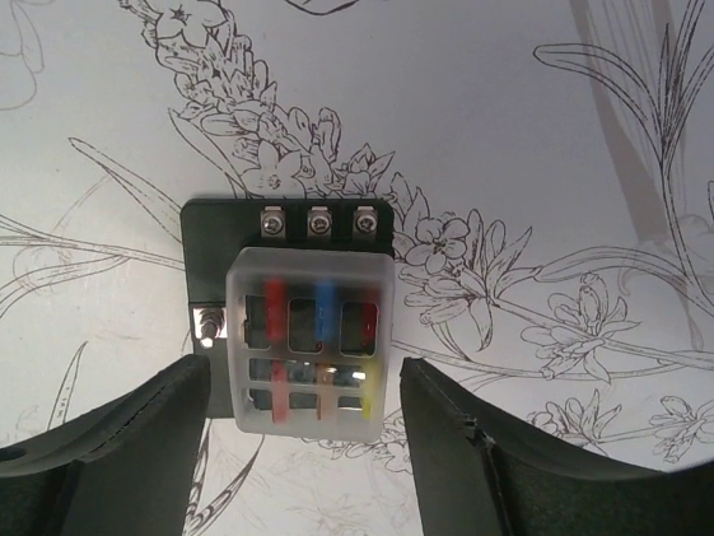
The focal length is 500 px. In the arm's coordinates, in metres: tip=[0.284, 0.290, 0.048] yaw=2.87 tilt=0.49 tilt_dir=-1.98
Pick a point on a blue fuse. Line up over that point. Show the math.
Blue fuse: at (326, 325)
Going straight down, the gripper lands at: (292, 355)
Error right in the picture ≈ 0.011 m
Error up in the picture ≈ 0.010 m
Picture right, in the arm's axes = (cos(yaw), sin(yaw)) = (cos(2.87), sin(2.87)) = (-0.963, 0.268)
Picture up, in the arm's axes = (-sin(yaw), cos(yaw)) = (-0.268, -0.963)
Move = error right · picture right + error up · picture up = 0.011 · (-0.963, 0.268) + 0.010 · (-0.268, -0.963) = (-0.013, -0.007) m
Goal = tip + move = (0.284, 0.290) + (-0.013, -0.007) = (0.271, 0.283) m
Distance to move = √((-0.013)² + (-0.007)²) = 0.015 m
Lined up already (within 0.02 m)? 0.015 < 0.02, so yes
